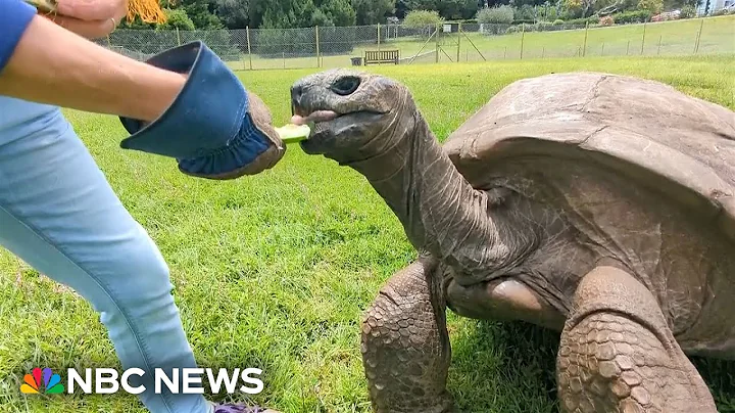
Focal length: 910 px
More than 9 cm wide: is that true of the blue glove? yes
From the camera, how far is the blue glove? Answer in centimetres. Just the number. 104.0
